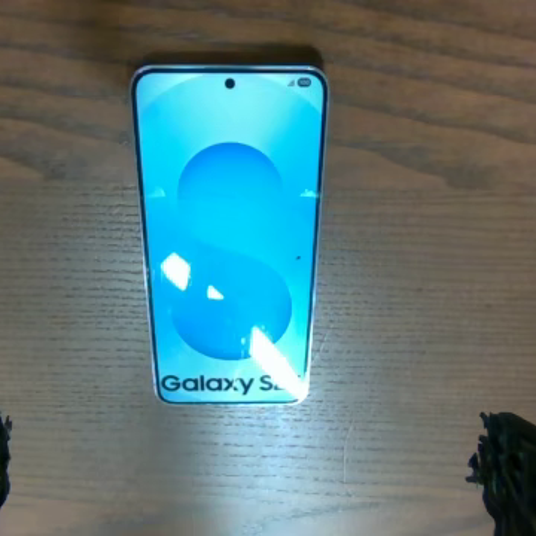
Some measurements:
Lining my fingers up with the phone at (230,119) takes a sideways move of 4mm to the left.
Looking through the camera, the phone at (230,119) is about 171mm away.
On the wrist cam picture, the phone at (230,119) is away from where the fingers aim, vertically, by 44mm up.
